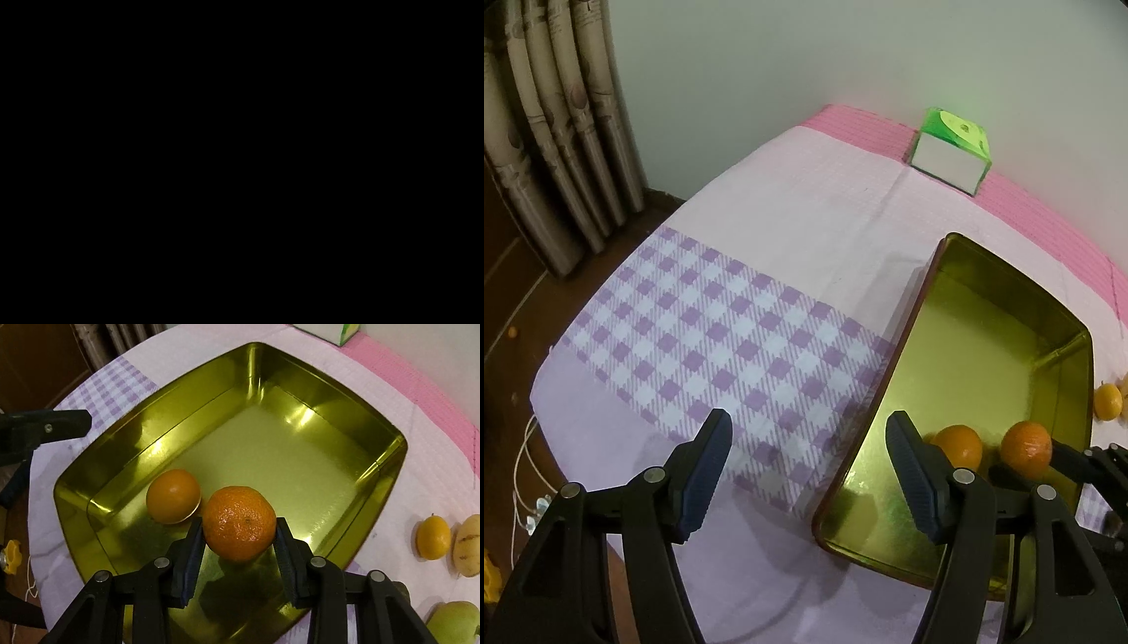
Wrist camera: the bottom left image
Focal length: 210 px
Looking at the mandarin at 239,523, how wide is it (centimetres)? My estimate is 3.8 centimetres.
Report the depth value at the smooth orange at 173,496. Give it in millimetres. The smooth orange at 173,496 sits about 128 millimetres away.
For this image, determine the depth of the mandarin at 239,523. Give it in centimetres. It's 9.6 centimetres away.
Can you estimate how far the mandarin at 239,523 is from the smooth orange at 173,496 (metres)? My estimate is 0.053 metres.
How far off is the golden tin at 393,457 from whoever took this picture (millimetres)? I'd estimate 134 millimetres.
